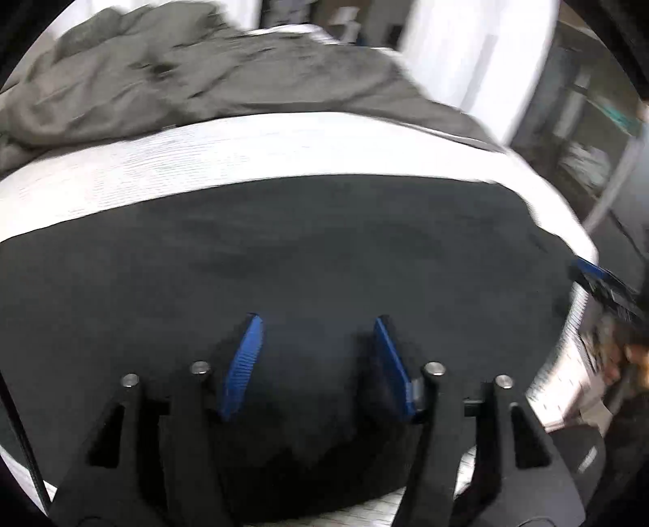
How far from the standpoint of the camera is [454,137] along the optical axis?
2.018 ft

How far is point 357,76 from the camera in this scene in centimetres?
64.2

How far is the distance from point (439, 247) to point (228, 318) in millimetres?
206

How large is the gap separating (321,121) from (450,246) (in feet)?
1.498

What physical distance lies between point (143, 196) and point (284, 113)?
0.418m

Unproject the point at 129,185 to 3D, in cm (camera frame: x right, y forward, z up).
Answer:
(-28.0, 28.5, 11.0)

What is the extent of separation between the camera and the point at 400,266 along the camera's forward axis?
0.699 ft

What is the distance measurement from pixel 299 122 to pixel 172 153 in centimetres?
29.2

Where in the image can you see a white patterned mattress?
[252,150]

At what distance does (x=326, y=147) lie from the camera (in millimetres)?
431

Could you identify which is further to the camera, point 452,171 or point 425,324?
point 452,171

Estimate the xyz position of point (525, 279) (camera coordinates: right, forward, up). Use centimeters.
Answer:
(24.2, 21.8, -2.4)

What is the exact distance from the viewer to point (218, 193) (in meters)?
0.264

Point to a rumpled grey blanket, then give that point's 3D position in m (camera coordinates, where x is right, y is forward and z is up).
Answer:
(203, 77), at (-0.270, 0.432, 0.429)

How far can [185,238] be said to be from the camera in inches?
8.61

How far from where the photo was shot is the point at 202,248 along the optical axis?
0.211 metres

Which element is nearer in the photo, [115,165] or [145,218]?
[145,218]

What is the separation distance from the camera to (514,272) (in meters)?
0.223

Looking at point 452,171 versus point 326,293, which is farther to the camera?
point 452,171
